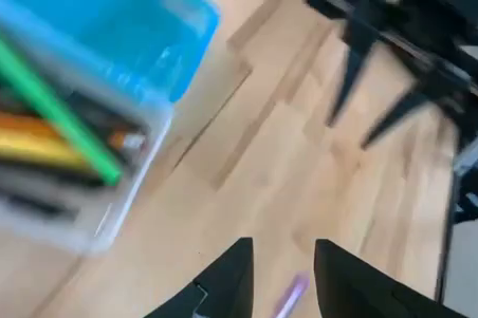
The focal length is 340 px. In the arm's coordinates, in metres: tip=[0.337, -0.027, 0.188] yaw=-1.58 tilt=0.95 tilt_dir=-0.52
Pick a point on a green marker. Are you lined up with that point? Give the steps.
Green marker: pixel (44, 95)
Where the gripper would land if lowered straight down: (122, 310)
Offset right in the image ~ -0.086 m
Offset up in the image ~ 0.137 m
Image right, in the arm's axes = (cos(yaw), sin(yaw)) = (cos(-1.58), sin(-1.58)) = (-0.009, -1.000)
Image up, in the arm's axes = (-sin(yaw), cos(yaw)) = (1.000, -0.009)
Move = offset right * image right + offset up * image up = -0.086 * (-0.009, -1.000) + 0.137 * (1.000, -0.009) = (0.138, 0.085) m
Target = tip + move = (0.337, -0.027) + (0.138, 0.085) = (0.475, 0.058) m
Length of the move = sqrt(0.138**2 + 0.085**2) = 0.162 m
Lined up (within 0.02 m)? 0.162 >= 0.02, so no
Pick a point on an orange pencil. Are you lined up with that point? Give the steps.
Orange pencil: pixel (7, 137)
Where the gripper would land if lowered straight down: (122, 310)
Offset right in the image ~ -0.099 m
Offset up in the image ~ 0.103 m
Image right, in the arm's axes = (cos(yaw), sin(yaw)) = (cos(-1.58), sin(-1.58)) = (-0.009, -1.000)
Image up, in the arm's axes = (-sin(yaw), cos(yaw)) = (1.000, -0.009)
Move = offset right * image right + offset up * image up = -0.099 * (-0.009, -1.000) + 0.103 * (1.000, -0.009) = (0.104, 0.098) m
Target = tip + move = (0.337, -0.027) + (0.104, 0.098) = (0.441, 0.071) m
Length of the move = sqrt(0.104**2 + 0.098**2) = 0.143 m
Lined up (within 0.02 m)? 0.143 >= 0.02, so no
